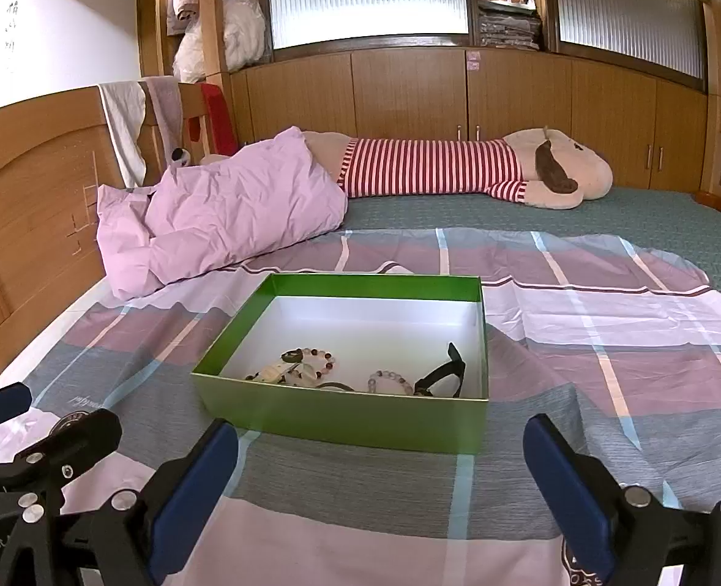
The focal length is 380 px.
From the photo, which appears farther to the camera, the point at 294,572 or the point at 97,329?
the point at 97,329

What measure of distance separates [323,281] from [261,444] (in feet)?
0.729

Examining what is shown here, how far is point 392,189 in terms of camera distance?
1.037 m

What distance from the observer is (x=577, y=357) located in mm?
390

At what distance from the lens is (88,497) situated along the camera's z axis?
264 mm

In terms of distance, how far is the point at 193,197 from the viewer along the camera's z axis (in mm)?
712

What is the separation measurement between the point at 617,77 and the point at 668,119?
0.275 meters

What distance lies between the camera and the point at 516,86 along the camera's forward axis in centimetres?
105.1

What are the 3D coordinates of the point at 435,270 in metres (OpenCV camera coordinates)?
(0.125, -0.039, 0.625)

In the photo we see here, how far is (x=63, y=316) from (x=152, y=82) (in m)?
0.623

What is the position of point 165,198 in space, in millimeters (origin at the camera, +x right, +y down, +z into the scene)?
(-412, -203, 705)

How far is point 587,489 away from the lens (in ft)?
0.204

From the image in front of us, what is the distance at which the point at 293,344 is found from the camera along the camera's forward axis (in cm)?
46.9

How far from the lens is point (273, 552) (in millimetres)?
233

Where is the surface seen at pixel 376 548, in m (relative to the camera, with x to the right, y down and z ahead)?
(0.009, 0.188, 0.233)

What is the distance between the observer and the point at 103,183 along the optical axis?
0.682m

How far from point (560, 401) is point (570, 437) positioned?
0.140 ft

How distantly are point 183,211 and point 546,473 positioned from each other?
2.550 ft

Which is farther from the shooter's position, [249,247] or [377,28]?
[377,28]

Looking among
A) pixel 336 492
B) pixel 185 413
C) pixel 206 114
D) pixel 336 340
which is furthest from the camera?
pixel 206 114

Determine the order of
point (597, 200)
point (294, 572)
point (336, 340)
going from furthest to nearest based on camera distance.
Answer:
1. point (597, 200)
2. point (336, 340)
3. point (294, 572)

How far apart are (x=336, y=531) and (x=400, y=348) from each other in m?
0.237

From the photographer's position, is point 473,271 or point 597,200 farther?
point 597,200
